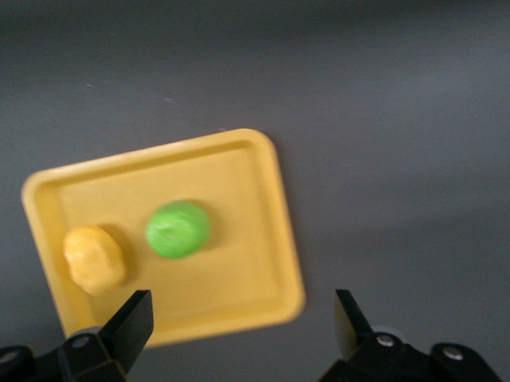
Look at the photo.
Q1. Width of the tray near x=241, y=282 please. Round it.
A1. 32 centimetres

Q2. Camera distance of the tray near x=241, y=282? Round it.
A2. 43 centimetres

